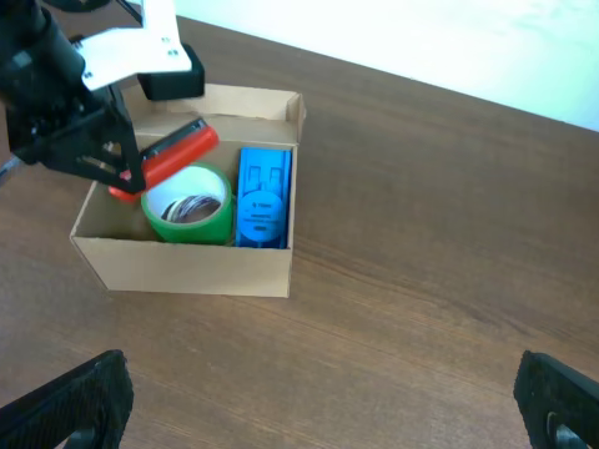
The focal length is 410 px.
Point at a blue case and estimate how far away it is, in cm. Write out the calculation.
Pixel: (265, 164)
Opposite edges: (238, 197), (288, 199)
Apparent span = √((288 - 238)² + (199 - 197)²) = 50 px
True span ≈ 5.2 cm
Distance = focal length × true span / apparent span = 410 × 5.2 / 50 = 42.6 cm
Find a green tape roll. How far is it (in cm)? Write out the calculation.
Pixel: (185, 198)
Opposite edges: (142, 203), (232, 203)
Apparent span = 232 - 142 = 90 px
True span ≈ 9.1 cm
Distance = focal length × true span / apparent span = 410 × 9.1 / 90 = 41.5 cm
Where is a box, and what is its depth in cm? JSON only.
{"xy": [253, 116], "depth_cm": 54.5}
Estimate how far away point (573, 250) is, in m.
0.531
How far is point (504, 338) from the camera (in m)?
0.445
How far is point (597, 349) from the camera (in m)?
0.450
